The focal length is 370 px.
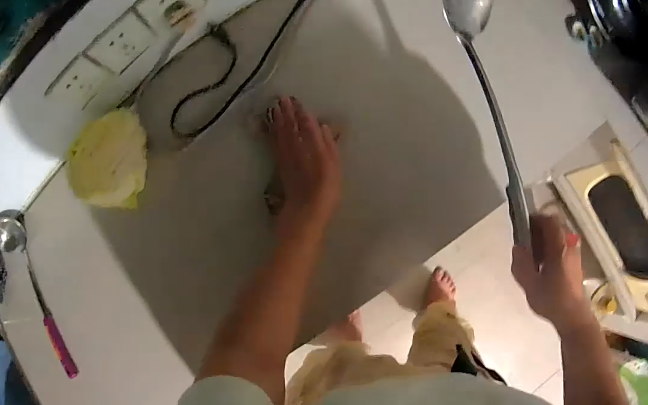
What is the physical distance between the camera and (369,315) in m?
1.230

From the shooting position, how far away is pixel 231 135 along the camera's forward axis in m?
0.500

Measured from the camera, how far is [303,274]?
16.40 inches

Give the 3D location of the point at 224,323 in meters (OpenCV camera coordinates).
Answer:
(-0.102, 0.120, 0.349)

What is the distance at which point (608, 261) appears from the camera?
82.4 cm

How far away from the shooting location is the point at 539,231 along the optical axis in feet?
1.086

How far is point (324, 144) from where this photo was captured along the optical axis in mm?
464

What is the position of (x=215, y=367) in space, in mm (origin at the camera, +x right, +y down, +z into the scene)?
(-110, 157, 322)

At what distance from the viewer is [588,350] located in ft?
0.918

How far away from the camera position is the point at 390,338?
117.4 centimetres

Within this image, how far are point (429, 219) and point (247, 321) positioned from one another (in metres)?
0.268

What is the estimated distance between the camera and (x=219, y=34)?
1.763 ft

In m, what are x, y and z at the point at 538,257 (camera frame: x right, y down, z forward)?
(0.218, 0.055, 0.328)
